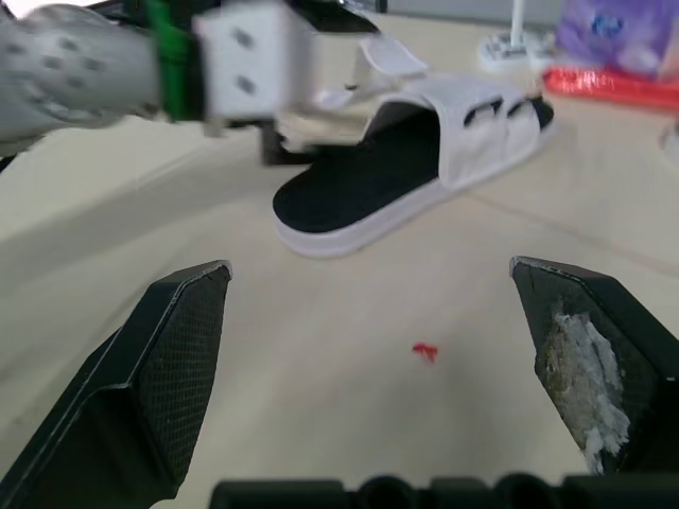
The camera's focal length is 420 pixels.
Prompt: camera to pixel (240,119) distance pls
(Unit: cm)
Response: 20.0 centimetres.

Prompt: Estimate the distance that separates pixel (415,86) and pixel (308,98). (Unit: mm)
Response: 140 millimetres.

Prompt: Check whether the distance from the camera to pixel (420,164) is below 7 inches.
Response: No.

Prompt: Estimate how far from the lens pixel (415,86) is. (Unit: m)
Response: 0.307 metres.

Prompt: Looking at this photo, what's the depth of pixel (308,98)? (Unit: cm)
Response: 19.8 centimetres.

